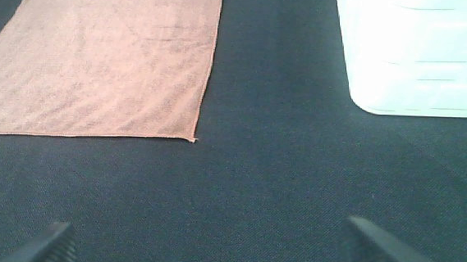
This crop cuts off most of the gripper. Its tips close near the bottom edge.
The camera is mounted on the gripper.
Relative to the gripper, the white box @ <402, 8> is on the right.
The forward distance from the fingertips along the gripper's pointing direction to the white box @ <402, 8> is 29.0 cm.
